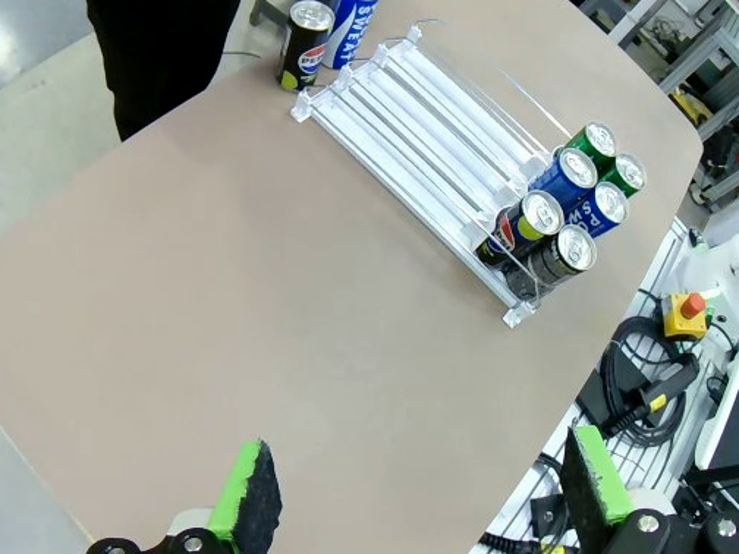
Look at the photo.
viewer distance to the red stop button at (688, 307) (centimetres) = 82.7
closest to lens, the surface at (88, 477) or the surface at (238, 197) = surface at (88, 477)
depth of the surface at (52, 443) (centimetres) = 43.1
